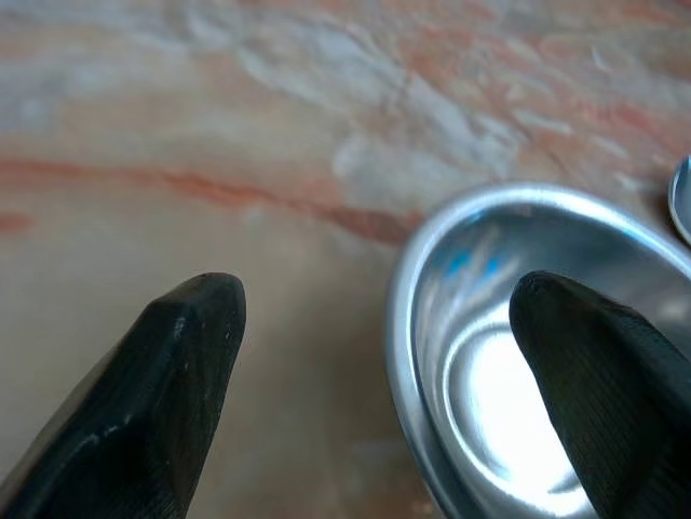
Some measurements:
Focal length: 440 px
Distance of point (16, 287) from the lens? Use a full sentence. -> The distance from the camera to point (16, 287) comes out to 13.5 centimetres.
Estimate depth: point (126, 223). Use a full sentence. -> Point (126, 223) has a depth from the camera of 15.5 centimetres.
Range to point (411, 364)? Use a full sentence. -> From where the picture was taken, point (411, 364) is about 10.3 centimetres away.
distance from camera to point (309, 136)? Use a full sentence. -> In camera coordinates, point (309, 136) has a depth of 20.1 centimetres.
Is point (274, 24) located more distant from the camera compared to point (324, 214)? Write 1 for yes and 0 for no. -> 1
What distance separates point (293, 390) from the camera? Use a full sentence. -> The camera sees point (293, 390) at a depth of 13.2 centimetres.
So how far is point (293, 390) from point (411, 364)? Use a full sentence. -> The Euclidean distance from point (293, 390) to point (411, 364) measures 4.5 centimetres.
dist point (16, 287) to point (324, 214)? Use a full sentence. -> The direct distance between point (16, 287) and point (324, 214) works out to 10.4 centimetres.
